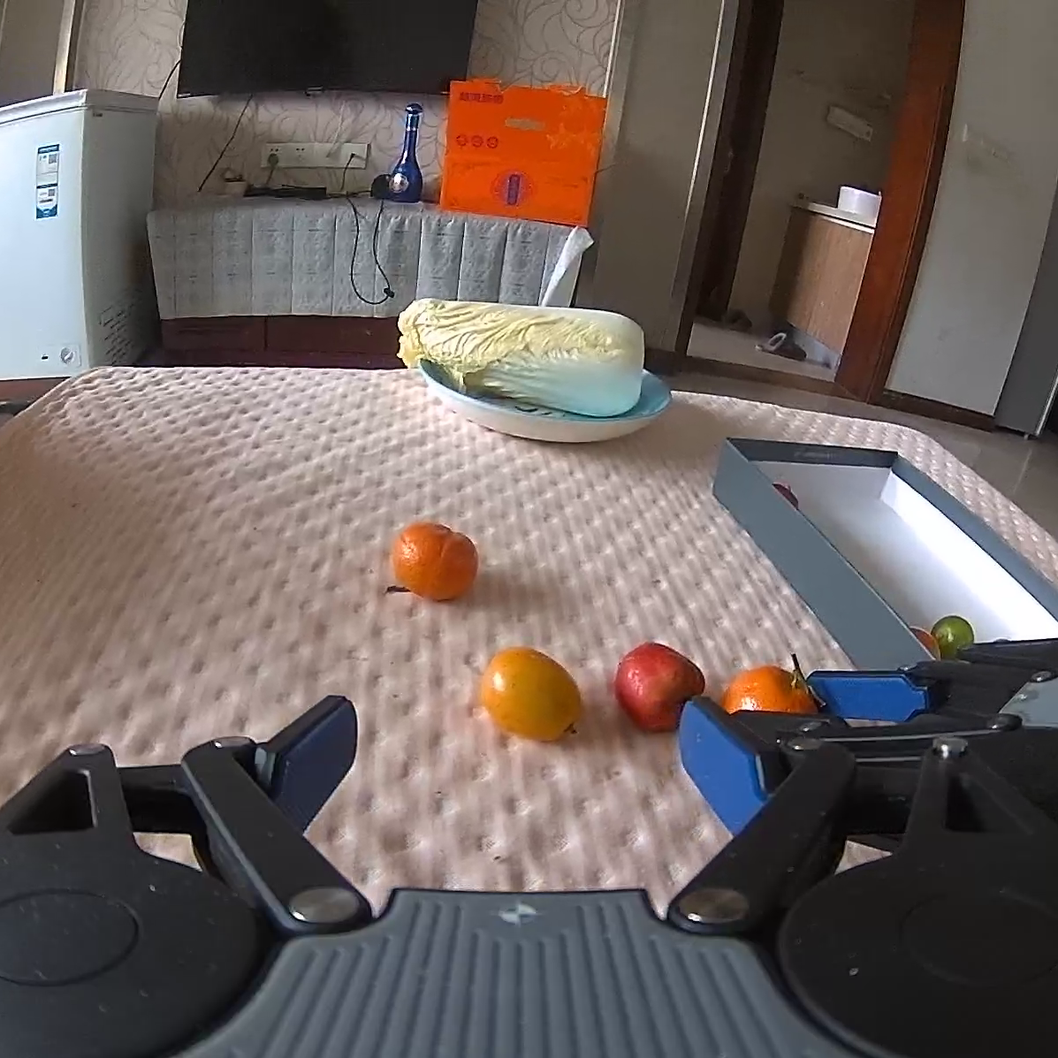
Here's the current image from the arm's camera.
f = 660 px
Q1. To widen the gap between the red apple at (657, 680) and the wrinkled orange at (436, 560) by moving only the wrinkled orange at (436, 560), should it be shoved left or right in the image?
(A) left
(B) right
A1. (A) left

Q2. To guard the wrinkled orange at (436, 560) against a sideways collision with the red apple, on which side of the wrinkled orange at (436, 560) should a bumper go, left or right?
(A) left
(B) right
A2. (B) right

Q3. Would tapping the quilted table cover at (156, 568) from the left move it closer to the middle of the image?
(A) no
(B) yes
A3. (B) yes

